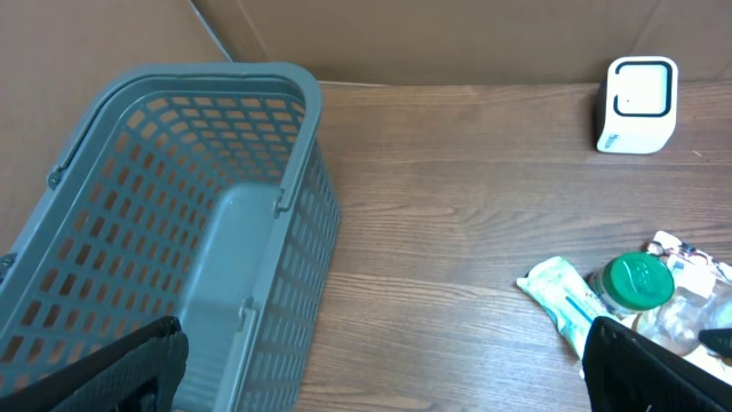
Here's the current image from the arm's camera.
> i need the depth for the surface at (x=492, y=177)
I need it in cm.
Roughly 60.9 cm.
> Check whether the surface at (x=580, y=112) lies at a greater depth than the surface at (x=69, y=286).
Yes.
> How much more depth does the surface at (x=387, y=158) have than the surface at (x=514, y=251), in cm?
Roughly 11.2 cm.
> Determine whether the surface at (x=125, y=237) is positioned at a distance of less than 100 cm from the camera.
Yes.
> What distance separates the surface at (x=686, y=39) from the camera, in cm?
Roughly 54.7 cm.
